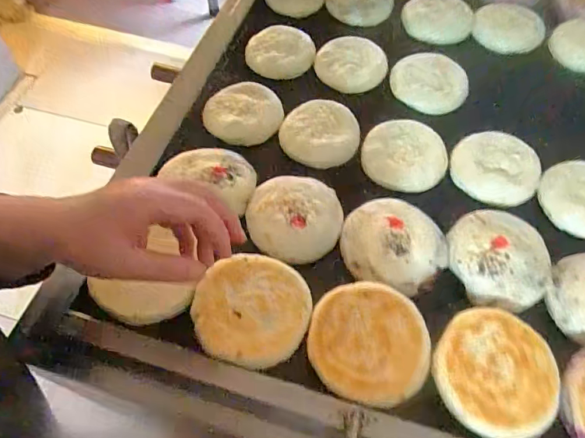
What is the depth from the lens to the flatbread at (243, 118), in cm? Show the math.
Opposite edges: (202, 113), (284, 113)
True size across the view: about 10.5 cm
Size in the image = 284 - 202 = 82 px
Focal length: about 450 px
Depth = focal length * true size / size in the image = 450 * 10.5 / 82 = 57.6 cm
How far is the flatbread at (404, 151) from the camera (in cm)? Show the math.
Opposite edges: (360, 156), (448, 156)
True size across the view: about 10.3 cm
Size in the image = 448 - 360 = 88 px
Depth = focal length * true size / size in the image = 450 * 10.3 / 88 = 52.7 cm
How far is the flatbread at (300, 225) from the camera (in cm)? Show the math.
Opposite edges: (245, 220), (343, 220)
True size across the view: about 10.4 cm
Size in the image = 343 - 245 = 98 px
Depth = focal length * true size / size in the image = 450 * 10.4 / 98 = 47.8 cm
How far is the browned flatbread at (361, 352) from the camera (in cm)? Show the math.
Opposite edges: (369, 281), (369, 406)
True size across the view: about 11.0 cm
Size in the image = 406 - 281 = 125 px
Depth = focal length * true size / size in the image = 450 * 11.0 / 125 = 39.6 cm
